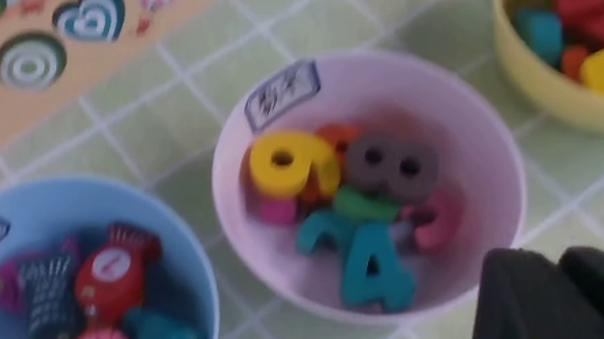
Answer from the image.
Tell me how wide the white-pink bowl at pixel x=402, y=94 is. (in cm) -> 11.8
